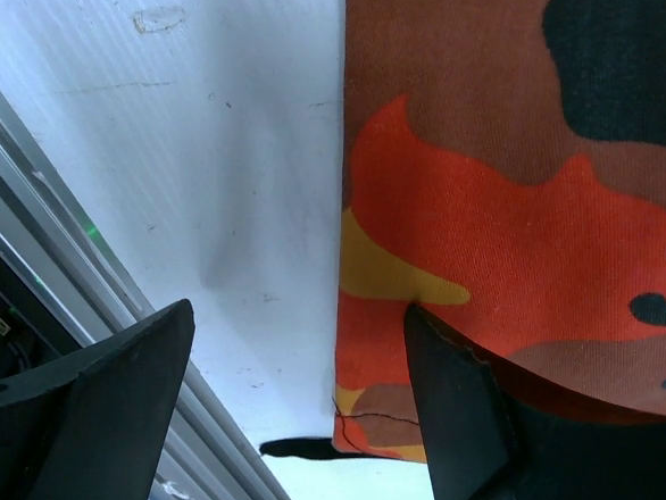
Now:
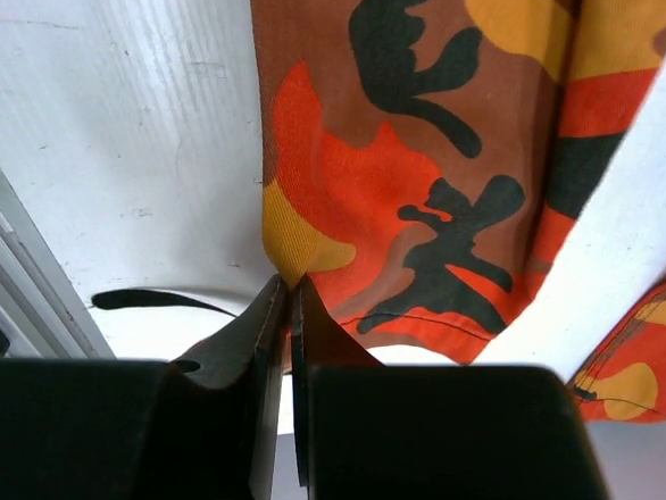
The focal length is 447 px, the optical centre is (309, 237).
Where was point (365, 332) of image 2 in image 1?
hidden
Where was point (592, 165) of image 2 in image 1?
out of view
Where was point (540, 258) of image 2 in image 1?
out of view
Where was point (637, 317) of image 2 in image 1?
out of view
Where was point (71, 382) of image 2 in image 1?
on the gripper
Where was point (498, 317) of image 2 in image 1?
out of view
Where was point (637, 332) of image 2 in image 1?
out of view
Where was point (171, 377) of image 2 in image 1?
on the gripper
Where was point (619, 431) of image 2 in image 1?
out of view
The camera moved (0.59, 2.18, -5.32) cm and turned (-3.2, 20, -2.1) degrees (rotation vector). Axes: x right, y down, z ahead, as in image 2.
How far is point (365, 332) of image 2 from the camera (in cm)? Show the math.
Match in image 1: hidden, so can't triangulate
Estimated depth ≈ 24.6 cm
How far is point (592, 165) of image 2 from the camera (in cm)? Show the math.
Match in image 1: out of view, so can't triangulate
Estimated depth ≈ 17.2 cm
